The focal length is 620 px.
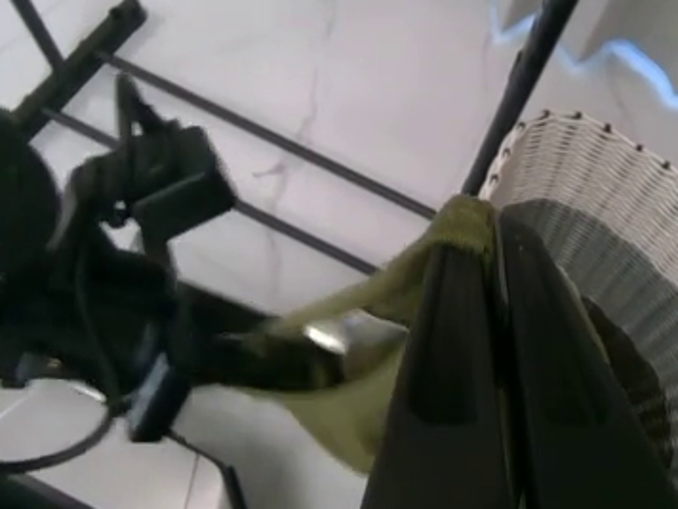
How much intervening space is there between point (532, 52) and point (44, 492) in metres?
0.652

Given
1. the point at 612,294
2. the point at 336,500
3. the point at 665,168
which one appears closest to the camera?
the point at 665,168

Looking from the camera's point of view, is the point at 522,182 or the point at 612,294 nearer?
the point at 522,182

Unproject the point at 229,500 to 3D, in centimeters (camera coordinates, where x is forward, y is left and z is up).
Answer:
(65.9, 11.0, -25.3)

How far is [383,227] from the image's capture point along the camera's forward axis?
1056 mm

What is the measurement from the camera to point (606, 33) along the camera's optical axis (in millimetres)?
1149

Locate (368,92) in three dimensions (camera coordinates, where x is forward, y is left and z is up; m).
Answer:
(1.171, -0.058, 0.307)

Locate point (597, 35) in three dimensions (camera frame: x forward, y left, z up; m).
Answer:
(1.147, -0.505, 0.432)

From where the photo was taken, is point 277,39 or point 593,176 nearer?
point 593,176

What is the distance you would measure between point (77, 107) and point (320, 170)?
0.426 meters

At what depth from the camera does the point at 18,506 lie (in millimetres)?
672

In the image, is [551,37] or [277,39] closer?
[551,37]

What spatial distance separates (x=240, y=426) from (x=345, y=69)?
0.676m

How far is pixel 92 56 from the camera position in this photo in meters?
1.140

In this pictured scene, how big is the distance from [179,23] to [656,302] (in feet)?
3.222

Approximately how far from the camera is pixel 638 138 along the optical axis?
1.156 meters

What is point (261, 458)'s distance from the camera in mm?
907

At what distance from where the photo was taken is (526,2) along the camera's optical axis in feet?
3.880

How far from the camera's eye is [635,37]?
116.0 cm

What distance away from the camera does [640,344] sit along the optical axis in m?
0.746

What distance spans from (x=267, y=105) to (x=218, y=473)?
2.270 ft

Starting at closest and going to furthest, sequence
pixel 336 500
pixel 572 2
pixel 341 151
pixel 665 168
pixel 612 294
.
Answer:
pixel 572 2 < pixel 665 168 < pixel 612 294 < pixel 336 500 < pixel 341 151

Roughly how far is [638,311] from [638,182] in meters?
0.186
